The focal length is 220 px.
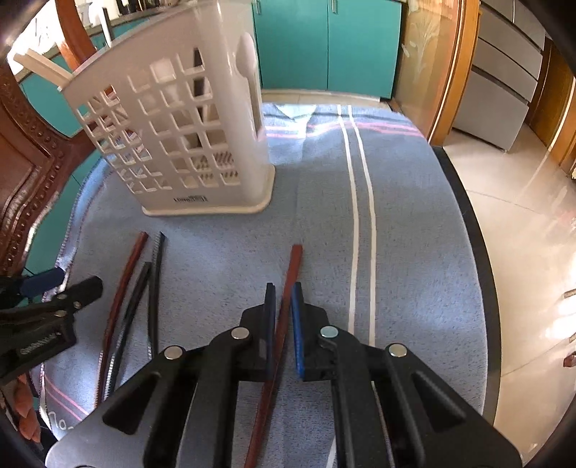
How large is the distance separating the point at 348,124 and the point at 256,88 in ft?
0.426

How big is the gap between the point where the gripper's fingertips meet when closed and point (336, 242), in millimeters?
52

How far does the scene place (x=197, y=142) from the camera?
0.127 m

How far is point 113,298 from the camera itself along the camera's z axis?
5.63 inches

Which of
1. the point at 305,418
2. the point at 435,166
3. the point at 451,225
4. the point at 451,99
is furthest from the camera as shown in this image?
the point at 451,99

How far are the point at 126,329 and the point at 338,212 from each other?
0.189m

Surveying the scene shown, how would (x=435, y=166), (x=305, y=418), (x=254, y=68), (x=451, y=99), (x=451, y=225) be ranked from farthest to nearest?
(x=451, y=99)
(x=435, y=166)
(x=451, y=225)
(x=254, y=68)
(x=305, y=418)

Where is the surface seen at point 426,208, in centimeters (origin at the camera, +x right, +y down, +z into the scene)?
(11.2, -2.0, 14.9)

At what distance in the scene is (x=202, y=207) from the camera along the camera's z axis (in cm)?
18.1

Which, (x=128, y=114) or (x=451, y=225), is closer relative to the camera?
(x=128, y=114)

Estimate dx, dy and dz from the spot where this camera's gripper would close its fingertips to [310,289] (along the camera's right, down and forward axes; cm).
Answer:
(1.5, -0.1, 0.9)

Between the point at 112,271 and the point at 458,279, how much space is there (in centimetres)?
28.1

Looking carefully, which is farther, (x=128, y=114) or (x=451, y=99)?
(x=451, y=99)

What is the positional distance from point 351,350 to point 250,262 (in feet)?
0.326

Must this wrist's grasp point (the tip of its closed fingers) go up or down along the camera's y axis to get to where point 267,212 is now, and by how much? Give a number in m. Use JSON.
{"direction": "up", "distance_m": 0.053}

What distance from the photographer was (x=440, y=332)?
10.3 cm

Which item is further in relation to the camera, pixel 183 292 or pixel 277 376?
pixel 183 292

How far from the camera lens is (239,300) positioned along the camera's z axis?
13.9cm

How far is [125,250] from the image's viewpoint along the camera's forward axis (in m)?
0.170

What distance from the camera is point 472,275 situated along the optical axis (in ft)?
0.369

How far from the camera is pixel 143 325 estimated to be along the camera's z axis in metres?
0.131

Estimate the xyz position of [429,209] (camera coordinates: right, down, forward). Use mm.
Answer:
(114, -19, 148)

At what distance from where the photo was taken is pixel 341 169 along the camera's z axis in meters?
0.184

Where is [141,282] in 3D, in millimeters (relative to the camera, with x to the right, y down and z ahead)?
(-114, 39, 147)

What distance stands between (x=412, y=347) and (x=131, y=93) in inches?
8.85

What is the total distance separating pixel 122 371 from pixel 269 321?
0.442 feet

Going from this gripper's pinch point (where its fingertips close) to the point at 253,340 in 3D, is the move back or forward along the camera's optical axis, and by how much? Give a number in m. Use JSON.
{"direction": "back", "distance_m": 0.049}
